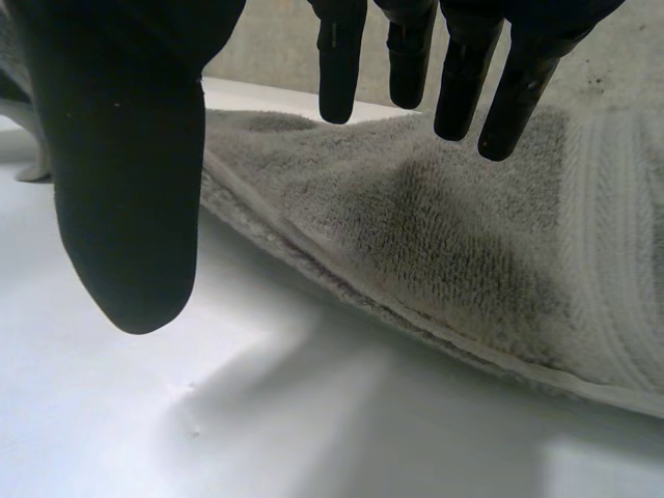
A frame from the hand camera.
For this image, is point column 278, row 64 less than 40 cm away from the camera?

No

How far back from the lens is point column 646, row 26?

Its depth is about 48.8 cm.

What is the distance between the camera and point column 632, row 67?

50.8 cm, roughly.

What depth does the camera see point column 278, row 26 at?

Its depth is about 75.9 cm.

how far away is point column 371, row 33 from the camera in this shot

Around 66.9 cm.

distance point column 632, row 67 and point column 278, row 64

Somewhere around 57.0 cm.

